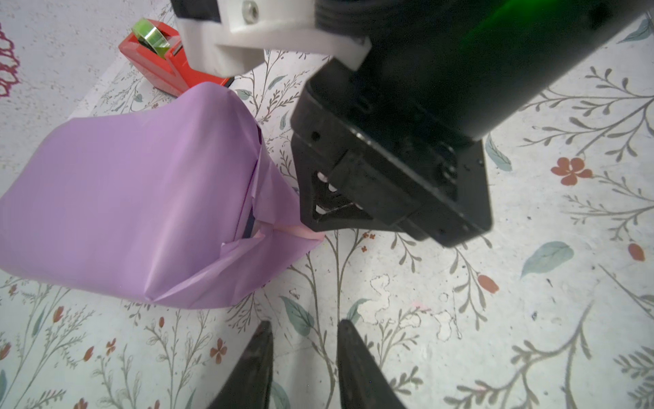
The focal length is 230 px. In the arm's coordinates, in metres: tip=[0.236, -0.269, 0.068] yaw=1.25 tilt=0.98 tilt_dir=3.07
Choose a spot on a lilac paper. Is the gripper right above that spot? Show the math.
Lilac paper: pixel (133, 196)
Spot straight below the gripper: (344, 329)
Error right in the image ≈ -0.102 m
Error up in the image ≈ 0.065 m
Image right, in the arm's axes = (cos(yaw), sin(yaw)) = (cos(1.25), sin(1.25)) = (0.315, 0.949)
Image up, in the arm's axes = (-sin(yaw), cos(yaw)) = (-0.949, 0.315)
Move = error right × image right + error up × image up = -0.102 × (0.315, 0.949) + 0.065 × (-0.949, 0.315) = (-0.094, -0.076) m
Goal = tip + move = (0.236, -0.269) + (-0.094, -0.076) = (0.142, -0.345) m
Length of the move = √((-0.094)² + (-0.076)²) = 0.121 m
Lined up (within 0.02 m)? 0.121 ≥ 0.02, so no
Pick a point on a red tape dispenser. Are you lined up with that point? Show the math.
Red tape dispenser: pixel (153, 48)
Spot straight below the gripper: (344, 329)
Error right in the image ≈ -0.204 m
Error up in the image ≈ 0.287 m
Image right, in the arm's axes = (cos(yaw), sin(yaw)) = (cos(1.25), sin(1.25)) = (0.315, 0.949)
Image up, in the arm's axes = (-sin(yaw), cos(yaw)) = (-0.949, 0.315)
Move = error right × image right + error up × image up = -0.204 × (0.315, 0.949) + 0.287 × (-0.949, 0.315) = (-0.337, -0.103) m
Goal = tip + move = (0.236, -0.269) + (-0.337, -0.103) = (-0.101, -0.372) m
Length of the move = √((-0.337)² + (-0.103)²) = 0.352 m
Lined up (within 0.02 m)? 0.352 ≥ 0.02, so no
